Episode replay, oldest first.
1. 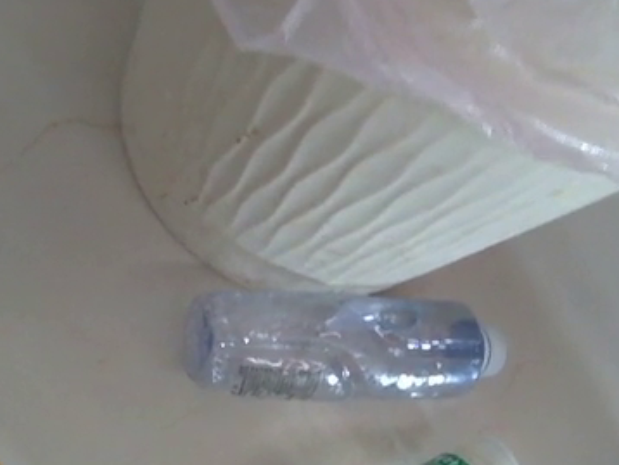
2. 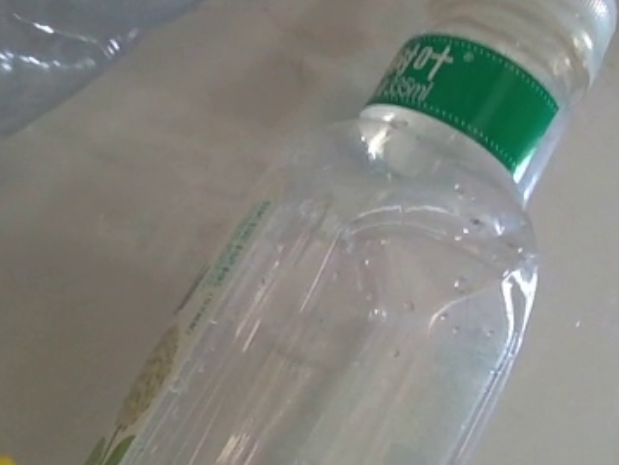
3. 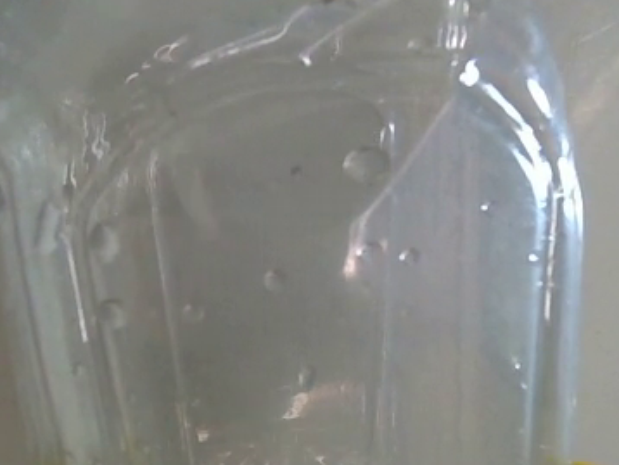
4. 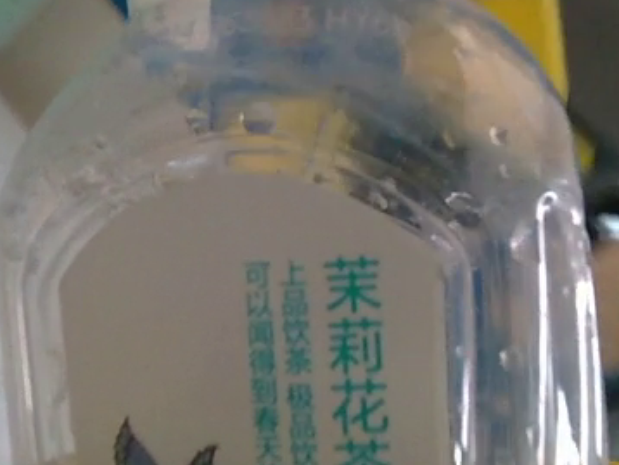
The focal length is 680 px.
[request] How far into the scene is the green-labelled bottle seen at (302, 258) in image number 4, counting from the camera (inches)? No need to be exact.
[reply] roughly 2 inches
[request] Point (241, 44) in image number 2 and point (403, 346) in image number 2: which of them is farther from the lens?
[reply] point (241, 44) in image number 2
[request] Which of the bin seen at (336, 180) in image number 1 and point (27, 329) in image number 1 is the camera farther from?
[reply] point (27, 329) in image number 1
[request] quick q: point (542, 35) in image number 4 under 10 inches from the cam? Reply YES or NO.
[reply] YES
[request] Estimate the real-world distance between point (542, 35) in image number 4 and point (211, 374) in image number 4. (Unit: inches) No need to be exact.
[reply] roughly 5 inches
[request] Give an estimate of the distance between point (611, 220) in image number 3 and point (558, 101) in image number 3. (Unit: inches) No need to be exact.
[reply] roughly 1 inch
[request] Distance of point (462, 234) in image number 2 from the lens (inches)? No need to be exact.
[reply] roughly 5 inches
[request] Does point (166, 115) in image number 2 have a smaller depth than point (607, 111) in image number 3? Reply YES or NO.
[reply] NO
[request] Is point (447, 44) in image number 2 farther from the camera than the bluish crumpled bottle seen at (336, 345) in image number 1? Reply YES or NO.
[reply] NO
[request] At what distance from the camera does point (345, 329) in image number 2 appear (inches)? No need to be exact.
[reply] roughly 5 inches
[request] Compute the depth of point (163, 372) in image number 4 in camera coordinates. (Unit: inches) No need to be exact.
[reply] roughly 2 inches
